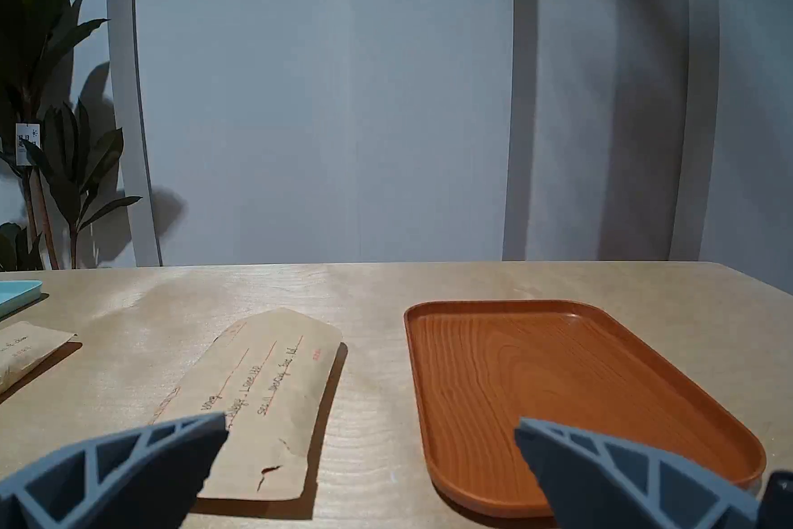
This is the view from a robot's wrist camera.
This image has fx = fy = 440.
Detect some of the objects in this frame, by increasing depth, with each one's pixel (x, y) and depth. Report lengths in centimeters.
brown paper envelope: [268, 373], 25.3 cm
orange plastic tray: [478, 368], 29.6 cm
green potted plant: [74, 166], 127.9 cm

